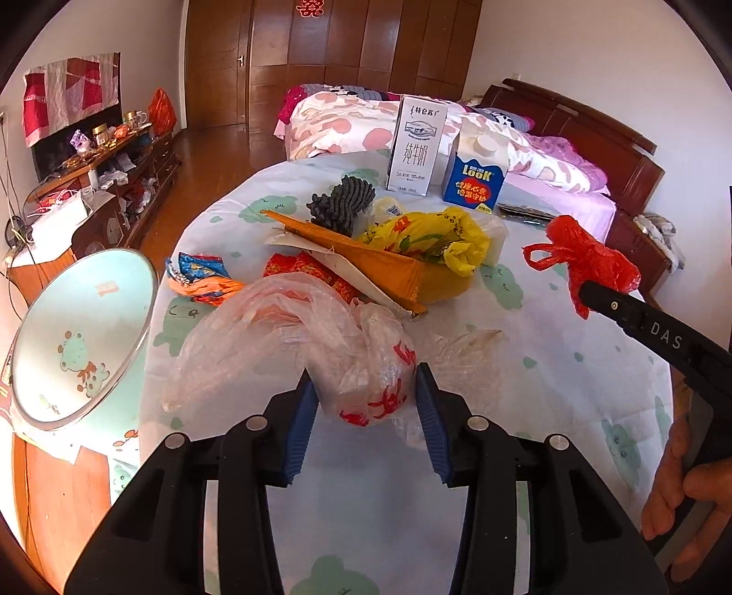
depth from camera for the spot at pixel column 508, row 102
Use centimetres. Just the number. 207
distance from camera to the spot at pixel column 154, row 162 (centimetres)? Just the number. 122
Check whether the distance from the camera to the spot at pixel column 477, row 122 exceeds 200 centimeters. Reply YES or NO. NO.
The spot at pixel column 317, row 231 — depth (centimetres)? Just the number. 19
